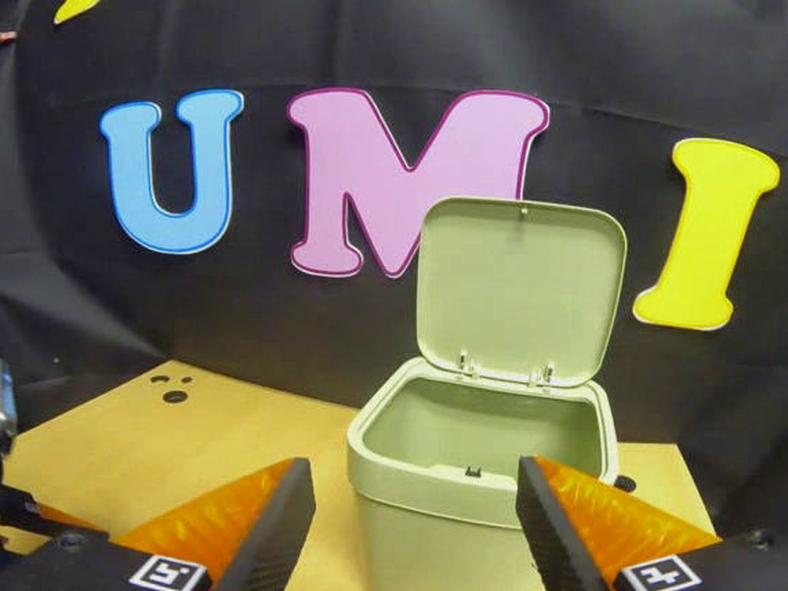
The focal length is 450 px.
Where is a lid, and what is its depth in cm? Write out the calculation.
Pixel: (518, 256)
Opposite edges: (416, 278), (616, 303)
Size in pixels = sqrt((616 - 416)**2 + (303 - 278)**2) = 202 px
Physical size ~ 18.7 cm
Distance from the camera = focal length * physical size / size in pixels = 450 * 18.7 / 202 = 41.7 cm
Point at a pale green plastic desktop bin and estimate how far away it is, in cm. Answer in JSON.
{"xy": [493, 401], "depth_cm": 42.5}
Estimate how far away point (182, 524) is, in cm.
9.0
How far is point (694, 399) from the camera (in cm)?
56.8
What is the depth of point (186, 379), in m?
0.815
